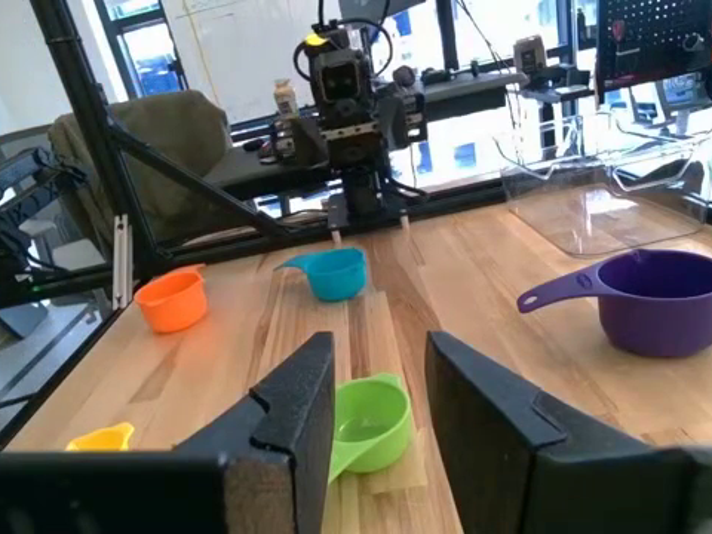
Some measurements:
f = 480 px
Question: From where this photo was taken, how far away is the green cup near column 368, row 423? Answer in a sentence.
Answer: Seen from the camera, the green cup near column 368, row 423 lies at a depth of 34.5 cm.

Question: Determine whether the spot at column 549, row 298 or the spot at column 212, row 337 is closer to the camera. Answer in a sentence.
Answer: Depth-wise, of the spot at column 549, row 298 and the spot at column 212, row 337, the nearer is the spot at column 549, row 298.

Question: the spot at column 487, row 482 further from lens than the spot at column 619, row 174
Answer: no

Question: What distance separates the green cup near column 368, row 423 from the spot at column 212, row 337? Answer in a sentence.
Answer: The green cup near column 368, row 423 and the spot at column 212, row 337 are 25.7 cm apart.

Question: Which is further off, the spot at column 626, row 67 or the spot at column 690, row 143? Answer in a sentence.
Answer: Between the spot at column 690, row 143 and the spot at column 626, row 67, the one that lies farther from the camera is the spot at column 626, row 67.

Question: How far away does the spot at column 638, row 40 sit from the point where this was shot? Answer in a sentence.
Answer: The depth of the spot at column 638, row 40 is 207.6 cm.

